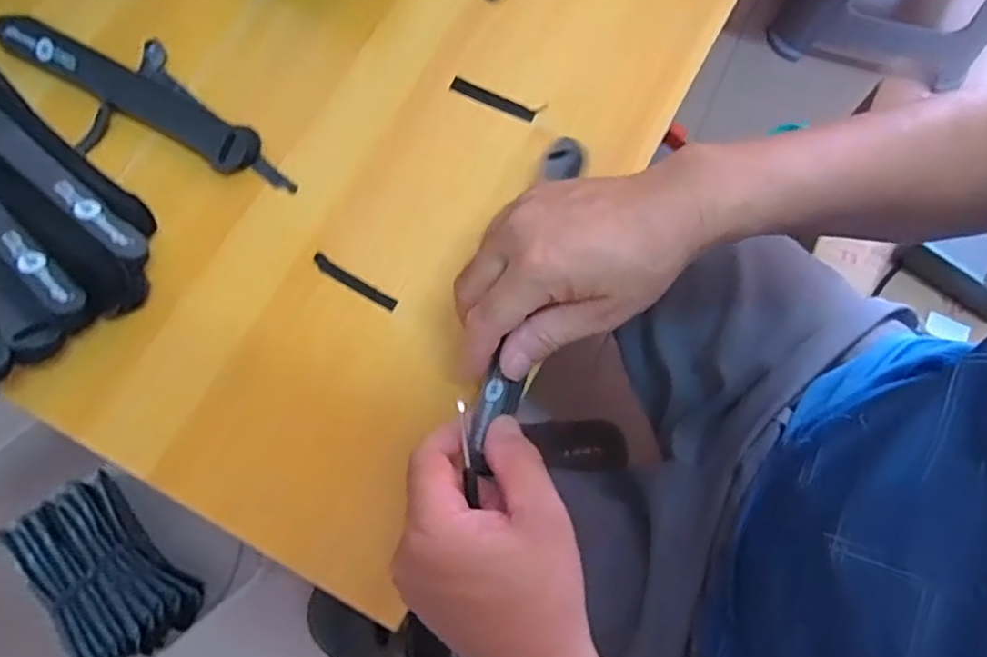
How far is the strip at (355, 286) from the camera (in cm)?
41.5
